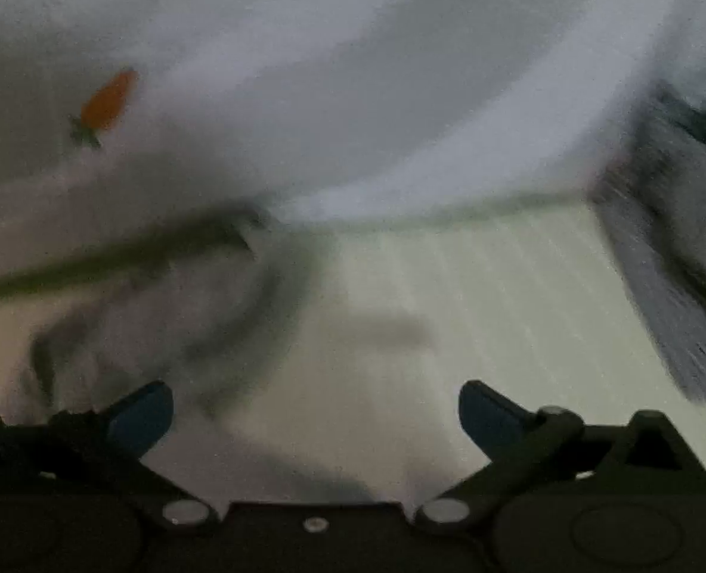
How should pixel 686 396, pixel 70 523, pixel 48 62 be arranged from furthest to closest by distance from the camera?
pixel 686 396, pixel 48 62, pixel 70 523

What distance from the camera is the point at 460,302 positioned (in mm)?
328

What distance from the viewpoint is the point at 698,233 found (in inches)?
11.75

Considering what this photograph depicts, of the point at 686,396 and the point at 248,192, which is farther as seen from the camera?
the point at 248,192

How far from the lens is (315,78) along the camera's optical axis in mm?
277

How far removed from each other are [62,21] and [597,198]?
1.645 ft

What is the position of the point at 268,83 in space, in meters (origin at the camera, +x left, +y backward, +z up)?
(0.055, -0.270, 0.135)

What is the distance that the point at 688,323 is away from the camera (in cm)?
28.4

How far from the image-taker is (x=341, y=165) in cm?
35.0

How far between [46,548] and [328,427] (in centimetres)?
21.9

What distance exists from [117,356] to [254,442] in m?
0.104

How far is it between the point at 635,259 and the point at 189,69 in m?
0.392

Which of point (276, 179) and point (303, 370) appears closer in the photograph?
point (303, 370)

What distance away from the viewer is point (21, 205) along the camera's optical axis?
277 mm

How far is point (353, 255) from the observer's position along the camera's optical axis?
37.7 cm

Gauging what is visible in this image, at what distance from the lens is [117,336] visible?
0.901 feet

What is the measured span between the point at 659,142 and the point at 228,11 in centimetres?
44.9

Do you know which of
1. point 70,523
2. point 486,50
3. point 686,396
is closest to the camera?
point 70,523

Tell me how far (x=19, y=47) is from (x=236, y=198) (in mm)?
207

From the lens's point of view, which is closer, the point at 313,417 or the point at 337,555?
the point at 337,555

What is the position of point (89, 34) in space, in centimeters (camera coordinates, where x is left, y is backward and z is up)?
(15.8, -20.3, 15.4)

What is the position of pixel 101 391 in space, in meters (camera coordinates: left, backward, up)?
(0.140, -0.216, -0.061)

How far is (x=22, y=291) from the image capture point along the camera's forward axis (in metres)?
0.354
